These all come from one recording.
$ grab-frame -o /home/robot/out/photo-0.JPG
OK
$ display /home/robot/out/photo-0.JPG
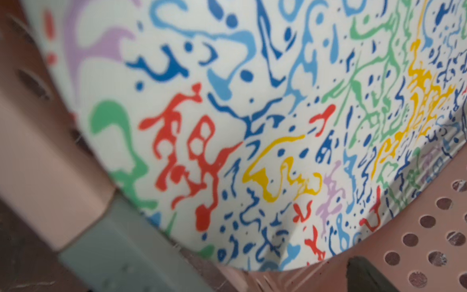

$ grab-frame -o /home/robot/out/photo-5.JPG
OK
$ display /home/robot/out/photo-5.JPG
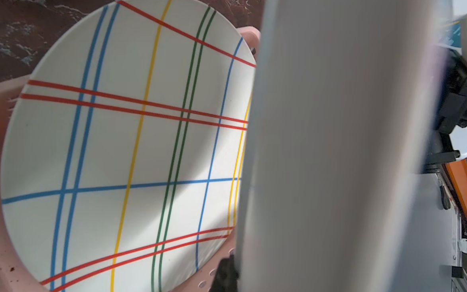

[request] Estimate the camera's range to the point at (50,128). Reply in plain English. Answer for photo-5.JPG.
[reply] The camera sees the point at (50,128) at a depth of 171 mm.
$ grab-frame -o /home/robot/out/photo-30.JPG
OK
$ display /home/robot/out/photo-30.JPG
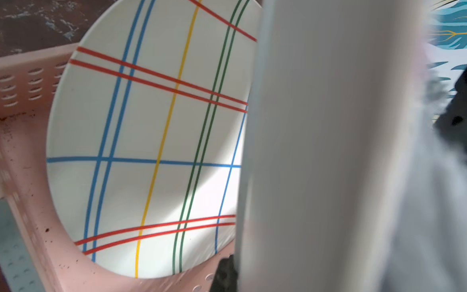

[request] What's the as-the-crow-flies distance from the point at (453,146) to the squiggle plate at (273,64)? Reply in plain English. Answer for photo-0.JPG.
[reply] The squiggle plate at (273,64) lies at a distance from the point at (453,146) of about 153 mm.
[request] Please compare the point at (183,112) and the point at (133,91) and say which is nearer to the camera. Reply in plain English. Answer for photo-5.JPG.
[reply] Between the point at (183,112) and the point at (133,91), the lens is nearest to the point at (133,91).
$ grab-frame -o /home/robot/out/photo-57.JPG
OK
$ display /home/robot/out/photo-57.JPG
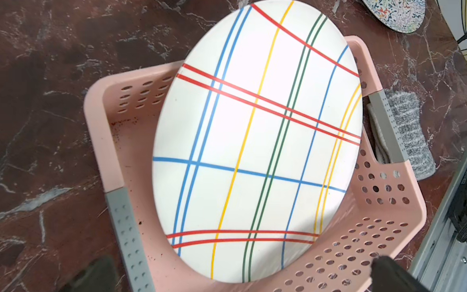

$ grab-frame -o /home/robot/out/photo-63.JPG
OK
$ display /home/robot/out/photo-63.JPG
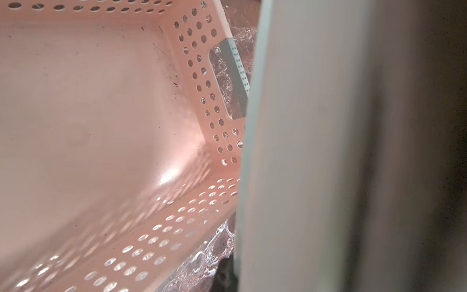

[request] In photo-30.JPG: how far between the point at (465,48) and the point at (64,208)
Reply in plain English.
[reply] The direct distance between the point at (465,48) and the point at (64,208) works out to 853 mm.
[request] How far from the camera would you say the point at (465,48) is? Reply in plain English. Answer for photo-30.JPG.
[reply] Seen from the camera, the point at (465,48) lies at a depth of 623 mm.
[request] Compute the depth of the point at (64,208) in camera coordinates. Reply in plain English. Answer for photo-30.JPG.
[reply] The point at (64,208) sits 180 mm from the camera.
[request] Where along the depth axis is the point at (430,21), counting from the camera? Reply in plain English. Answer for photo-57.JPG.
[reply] From where the picture was taken, the point at (430,21) is about 564 mm away.
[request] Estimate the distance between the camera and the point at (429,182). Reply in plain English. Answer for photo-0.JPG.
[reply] Measured from the camera, the point at (429,182) is 165 mm away.
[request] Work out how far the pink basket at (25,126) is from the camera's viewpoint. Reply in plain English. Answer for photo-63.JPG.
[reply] The pink basket at (25,126) appears at a camera distance of 210 mm.
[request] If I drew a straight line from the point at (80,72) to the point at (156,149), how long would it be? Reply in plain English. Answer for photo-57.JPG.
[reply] The actual distance between the point at (80,72) and the point at (156,149) is close to 118 mm.
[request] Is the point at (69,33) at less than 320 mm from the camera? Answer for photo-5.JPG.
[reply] Yes
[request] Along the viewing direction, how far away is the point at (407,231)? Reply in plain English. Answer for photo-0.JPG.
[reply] The camera is separated from the point at (407,231) by 153 mm.
